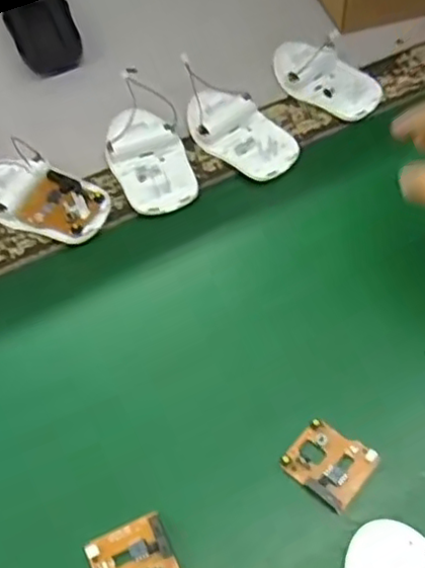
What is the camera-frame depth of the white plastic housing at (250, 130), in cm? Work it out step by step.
Edges: (189, 102), (292, 165)
Physical size across the line of sight ≈ 9.7 cm
Apparent size = sqrt((292 - 189)^2 + (165 - 102)^2) = 121 px
Focal length ≈ 640 px
Depth = focal length * physical size / apparent size = 640 * 9.7 / 121 = 51.3 cm
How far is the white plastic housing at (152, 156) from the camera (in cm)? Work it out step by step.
Edges: (122, 111), (177, 210)
Physical size across the line of sight ≈ 8.7 cm
Apparent size = sqrt((177 - 122)^2 + (210 - 111)^2) = 113 px
Depth = focal length * physical size / apparent size = 640 * 8.7 / 113 = 49.3 cm
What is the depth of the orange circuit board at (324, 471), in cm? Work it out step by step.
Edges: (297, 437), (363, 486)
Physical size across the line of sight ≈ 5.2 cm
Apparent size = sqrt((363 - 297)^2 + (486 - 437)^2) = 82 px
Depth = focal length * physical size / apparent size = 640 * 5.2 / 82 = 40.6 cm
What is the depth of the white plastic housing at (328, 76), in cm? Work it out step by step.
Edges: (273, 55), (379, 104)
Physical size across the line of sight ≈ 9.8 cm
Apparent size = sqrt((379 - 273)^2 + (104 - 55)^2) = 117 px
Depth = focal length * physical size / apparent size = 640 * 9.8 / 117 = 53.6 cm
